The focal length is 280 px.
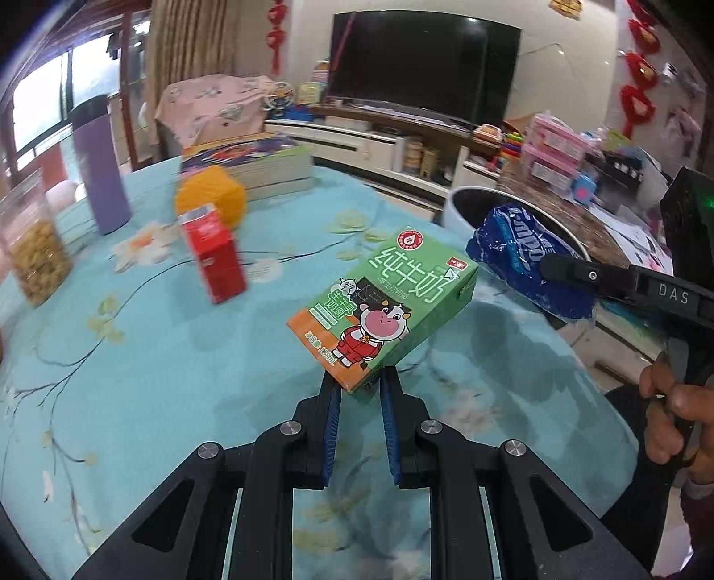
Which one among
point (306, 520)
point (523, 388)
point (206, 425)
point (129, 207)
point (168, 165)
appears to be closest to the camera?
point (306, 520)

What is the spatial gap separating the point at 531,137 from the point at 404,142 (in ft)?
2.406

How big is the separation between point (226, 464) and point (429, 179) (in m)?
1.431

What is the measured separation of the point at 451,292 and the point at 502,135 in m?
1.392

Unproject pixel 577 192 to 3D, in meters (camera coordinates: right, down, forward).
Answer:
(0.655, -0.345, 0.600)

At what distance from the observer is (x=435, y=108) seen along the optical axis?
1.176m

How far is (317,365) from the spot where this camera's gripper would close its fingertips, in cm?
3.5

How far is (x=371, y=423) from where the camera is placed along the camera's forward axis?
13.6 cm

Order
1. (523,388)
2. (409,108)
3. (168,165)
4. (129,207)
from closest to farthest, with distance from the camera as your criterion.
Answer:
(523,388), (129,207), (168,165), (409,108)

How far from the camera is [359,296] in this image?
121 millimetres

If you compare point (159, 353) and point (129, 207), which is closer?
point (159, 353)

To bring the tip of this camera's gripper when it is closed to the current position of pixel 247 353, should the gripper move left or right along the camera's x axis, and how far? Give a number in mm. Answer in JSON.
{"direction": "left", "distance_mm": 66}

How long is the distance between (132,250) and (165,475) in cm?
22.8

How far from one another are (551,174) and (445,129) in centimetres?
72.1

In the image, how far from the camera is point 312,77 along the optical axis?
4.808ft

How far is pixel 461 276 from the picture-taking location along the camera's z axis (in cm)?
11.5

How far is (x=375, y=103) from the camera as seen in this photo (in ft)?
4.246

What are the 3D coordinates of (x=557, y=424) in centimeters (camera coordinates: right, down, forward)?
(12.7, 7.5, 13.5)

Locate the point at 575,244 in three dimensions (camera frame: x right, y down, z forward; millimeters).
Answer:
(289, -84, 286)

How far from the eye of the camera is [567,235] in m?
0.288

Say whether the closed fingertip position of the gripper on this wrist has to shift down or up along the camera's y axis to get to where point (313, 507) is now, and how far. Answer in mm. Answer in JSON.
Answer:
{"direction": "down", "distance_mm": 56}

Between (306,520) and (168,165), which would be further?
(168,165)

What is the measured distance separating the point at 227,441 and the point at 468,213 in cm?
35.7

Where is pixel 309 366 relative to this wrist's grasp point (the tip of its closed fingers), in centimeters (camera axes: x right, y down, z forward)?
(-2.8, -0.1, 2.5)

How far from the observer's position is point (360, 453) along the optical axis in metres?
0.125

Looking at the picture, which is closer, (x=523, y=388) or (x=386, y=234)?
(x=523, y=388)

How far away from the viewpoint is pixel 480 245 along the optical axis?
160mm
